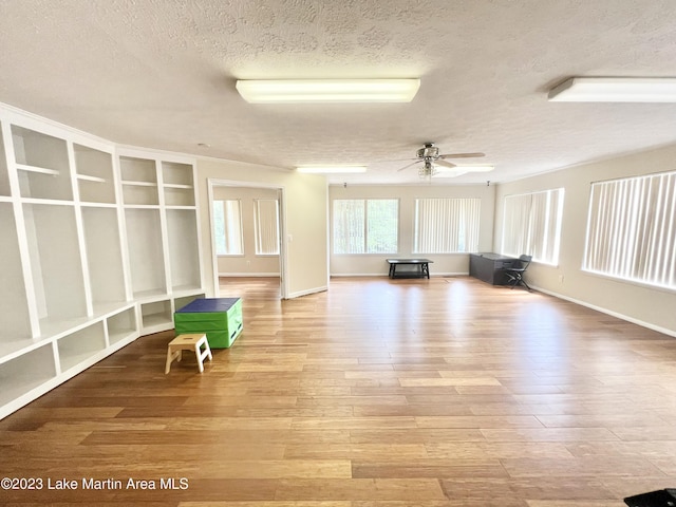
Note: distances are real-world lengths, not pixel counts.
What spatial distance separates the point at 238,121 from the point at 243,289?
419cm

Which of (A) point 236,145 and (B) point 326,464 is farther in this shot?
(A) point 236,145

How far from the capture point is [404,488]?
4.84ft

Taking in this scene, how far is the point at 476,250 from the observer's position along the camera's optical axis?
7.32m

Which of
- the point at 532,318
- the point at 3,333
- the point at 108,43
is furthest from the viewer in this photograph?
the point at 532,318

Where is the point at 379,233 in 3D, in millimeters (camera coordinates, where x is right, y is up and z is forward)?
(1168, 547, 7293)

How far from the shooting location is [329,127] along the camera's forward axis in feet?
8.70

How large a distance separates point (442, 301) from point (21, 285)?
542 cm

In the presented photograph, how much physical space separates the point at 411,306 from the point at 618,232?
3360 mm

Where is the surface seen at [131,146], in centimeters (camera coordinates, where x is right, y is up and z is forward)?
(-262, 136, 330)

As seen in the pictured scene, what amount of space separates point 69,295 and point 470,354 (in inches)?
175

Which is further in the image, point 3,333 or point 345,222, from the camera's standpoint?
point 345,222

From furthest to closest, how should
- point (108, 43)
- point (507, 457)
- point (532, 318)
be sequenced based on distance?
1. point (532, 318)
2. point (507, 457)
3. point (108, 43)

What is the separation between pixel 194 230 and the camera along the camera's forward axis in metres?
4.04

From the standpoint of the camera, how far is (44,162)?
104 inches

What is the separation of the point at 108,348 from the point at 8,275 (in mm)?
1198

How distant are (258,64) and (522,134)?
9.58 feet

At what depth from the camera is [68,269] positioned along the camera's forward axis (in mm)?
2785

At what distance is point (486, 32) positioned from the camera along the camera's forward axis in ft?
4.33

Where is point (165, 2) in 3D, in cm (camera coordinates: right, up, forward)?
(-75, 109, 113)

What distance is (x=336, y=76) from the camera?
5.72ft

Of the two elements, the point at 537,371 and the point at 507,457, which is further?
the point at 537,371

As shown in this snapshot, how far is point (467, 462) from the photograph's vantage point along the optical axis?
64.1 inches
